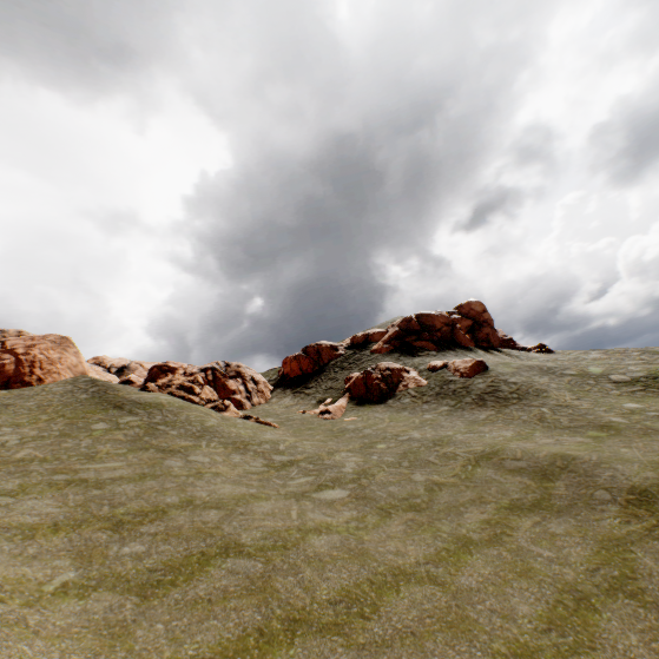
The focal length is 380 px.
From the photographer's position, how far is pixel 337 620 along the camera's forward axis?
7812mm

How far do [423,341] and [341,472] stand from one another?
2542 cm

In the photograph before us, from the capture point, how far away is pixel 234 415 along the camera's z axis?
89.2 feet

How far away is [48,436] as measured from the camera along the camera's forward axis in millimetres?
18453

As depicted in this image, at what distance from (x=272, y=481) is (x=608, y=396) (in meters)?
23.3

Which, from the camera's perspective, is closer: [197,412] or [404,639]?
[404,639]

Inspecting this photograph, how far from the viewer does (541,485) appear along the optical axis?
14.4 metres

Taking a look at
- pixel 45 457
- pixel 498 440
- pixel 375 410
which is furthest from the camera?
pixel 375 410

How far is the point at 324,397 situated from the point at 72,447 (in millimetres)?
22040

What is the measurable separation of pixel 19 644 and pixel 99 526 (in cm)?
512

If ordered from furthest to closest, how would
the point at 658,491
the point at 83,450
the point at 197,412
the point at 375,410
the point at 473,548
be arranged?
the point at 375,410 > the point at 197,412 > the point at 83,450 > the point at 658,491 > the point at 473,548

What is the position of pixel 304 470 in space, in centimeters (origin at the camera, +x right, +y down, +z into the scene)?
(-116, 681, 1755)

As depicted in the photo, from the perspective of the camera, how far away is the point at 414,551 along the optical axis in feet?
35.5

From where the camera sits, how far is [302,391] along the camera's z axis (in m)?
39.9

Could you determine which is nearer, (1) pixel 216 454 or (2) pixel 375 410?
(1) pixel 216 454

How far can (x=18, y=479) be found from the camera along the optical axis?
44.3 ft

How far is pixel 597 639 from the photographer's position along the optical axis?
290 inches

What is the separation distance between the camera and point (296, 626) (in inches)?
299

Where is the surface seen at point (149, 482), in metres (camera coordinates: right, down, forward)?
(-6.90, 5.96, 14.25)

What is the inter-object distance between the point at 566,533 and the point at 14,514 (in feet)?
54.7

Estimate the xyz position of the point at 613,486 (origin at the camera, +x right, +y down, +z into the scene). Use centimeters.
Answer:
(1037, 579, 1331)

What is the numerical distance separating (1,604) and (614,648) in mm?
12000

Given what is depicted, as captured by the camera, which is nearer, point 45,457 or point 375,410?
point 45,457
